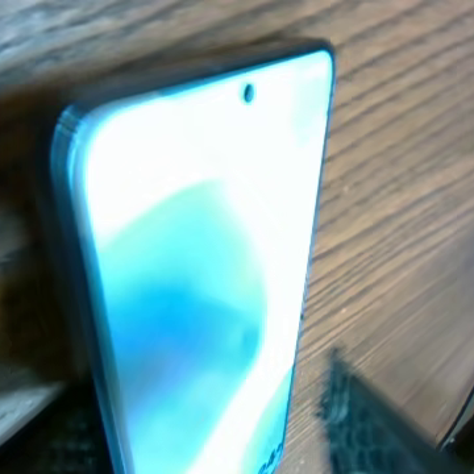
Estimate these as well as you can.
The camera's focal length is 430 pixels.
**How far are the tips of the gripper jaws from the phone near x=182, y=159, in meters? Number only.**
0.053

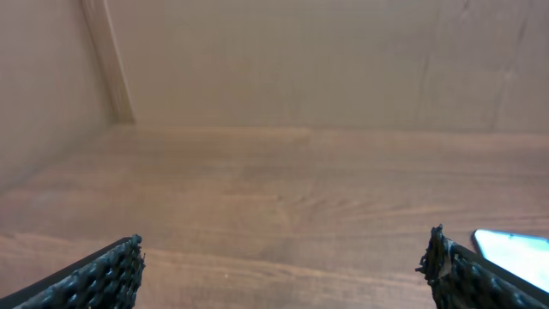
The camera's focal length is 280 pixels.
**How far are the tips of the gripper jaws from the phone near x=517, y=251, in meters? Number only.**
0.335

